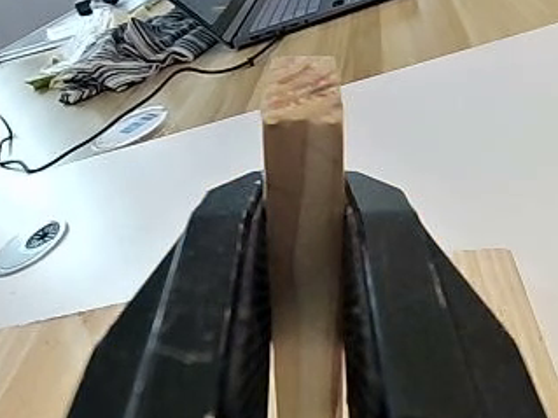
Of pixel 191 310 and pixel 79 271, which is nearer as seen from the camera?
pixel 191 310

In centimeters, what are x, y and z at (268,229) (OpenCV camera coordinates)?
(-0.2, 0.3, 8.4)

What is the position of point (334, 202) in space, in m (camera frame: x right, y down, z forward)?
(0.009, -0.001, 0.081)

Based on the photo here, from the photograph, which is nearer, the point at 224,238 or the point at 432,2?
the point at 224,238

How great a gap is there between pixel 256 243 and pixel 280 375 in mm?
29

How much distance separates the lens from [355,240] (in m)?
0.07

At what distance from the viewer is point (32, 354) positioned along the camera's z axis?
25.8 centimetres

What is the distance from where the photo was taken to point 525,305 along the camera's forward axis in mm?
191

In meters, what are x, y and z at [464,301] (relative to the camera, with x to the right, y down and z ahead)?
(0.023, 0.011, 0.065)

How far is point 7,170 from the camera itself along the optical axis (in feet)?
2.08

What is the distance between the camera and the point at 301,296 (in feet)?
0.29

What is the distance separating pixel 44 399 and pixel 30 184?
0.35 meters

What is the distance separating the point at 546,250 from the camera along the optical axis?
0.753ft

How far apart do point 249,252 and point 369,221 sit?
18mm

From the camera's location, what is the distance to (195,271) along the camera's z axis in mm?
70

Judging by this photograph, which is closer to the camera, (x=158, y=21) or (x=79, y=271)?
(x=79, y=271)

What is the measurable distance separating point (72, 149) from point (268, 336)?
0.58 metres

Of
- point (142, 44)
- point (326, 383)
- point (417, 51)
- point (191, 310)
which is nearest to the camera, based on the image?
point (191, 310)

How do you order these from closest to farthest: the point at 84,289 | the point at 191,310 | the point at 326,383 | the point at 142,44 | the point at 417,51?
the point at 191,310, the point at 326,383, the point at 84,289, the point at 417,51, the point at 142,44

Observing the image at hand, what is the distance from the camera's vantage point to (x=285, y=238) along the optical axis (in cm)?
8.4

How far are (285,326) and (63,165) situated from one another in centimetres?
54.4

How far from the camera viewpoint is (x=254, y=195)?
87mm

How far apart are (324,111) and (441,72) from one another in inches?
13.70
